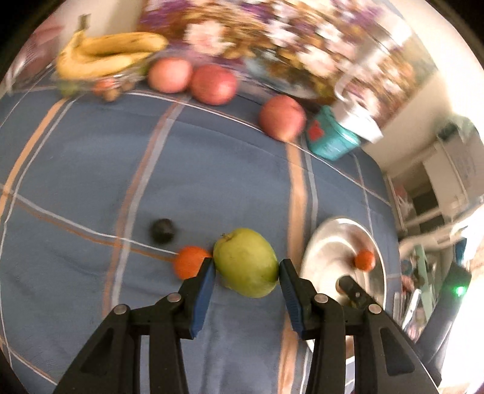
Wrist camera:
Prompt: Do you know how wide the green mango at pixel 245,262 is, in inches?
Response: Around 1.4in, I'd say.

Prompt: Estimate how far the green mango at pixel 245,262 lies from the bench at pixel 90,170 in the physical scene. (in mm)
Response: My estimate is 201mm.

